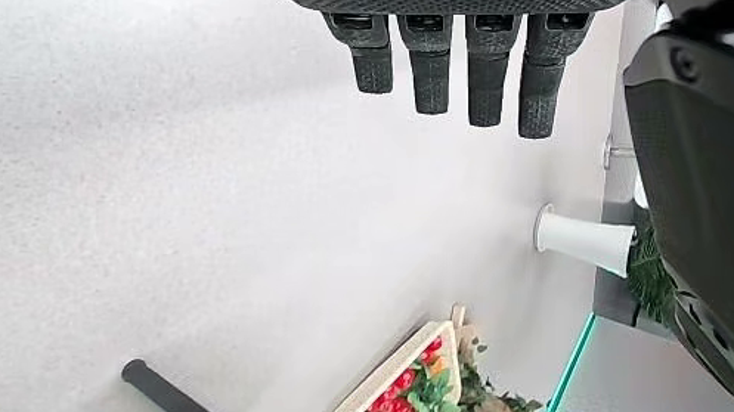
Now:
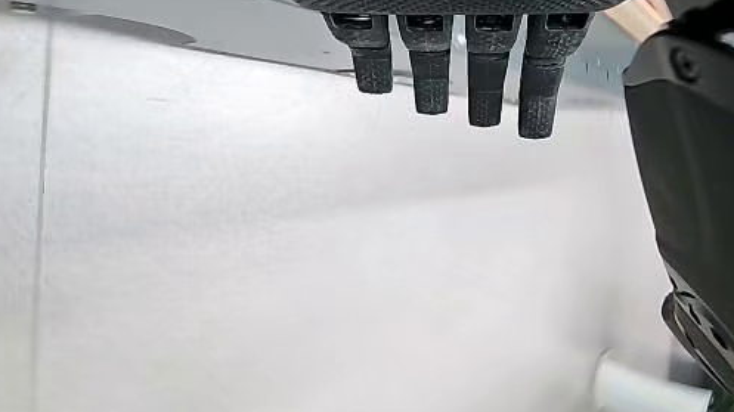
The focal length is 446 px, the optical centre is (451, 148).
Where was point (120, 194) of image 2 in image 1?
out of view
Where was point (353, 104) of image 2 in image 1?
out of view
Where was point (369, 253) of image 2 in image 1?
[290, 134]
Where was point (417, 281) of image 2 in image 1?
[349, 158]
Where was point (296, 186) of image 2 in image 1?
[183, 68]
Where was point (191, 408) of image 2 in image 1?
[120, 305]
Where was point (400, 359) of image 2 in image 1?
[344, 233]
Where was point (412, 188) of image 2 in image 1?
[328, 61]
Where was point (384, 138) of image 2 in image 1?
[283, 5]
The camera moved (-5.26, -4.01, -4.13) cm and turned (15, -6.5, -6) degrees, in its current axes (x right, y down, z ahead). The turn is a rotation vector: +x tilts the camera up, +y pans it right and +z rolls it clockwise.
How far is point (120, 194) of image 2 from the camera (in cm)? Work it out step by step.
Match in image 1: out of view, so can't triangulate
Estimated depth ≈ 59.6 cm
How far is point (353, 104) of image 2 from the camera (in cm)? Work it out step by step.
Match in image 1: out of view, so can't triangulate
Estimated depth ≈ 87.3 cm
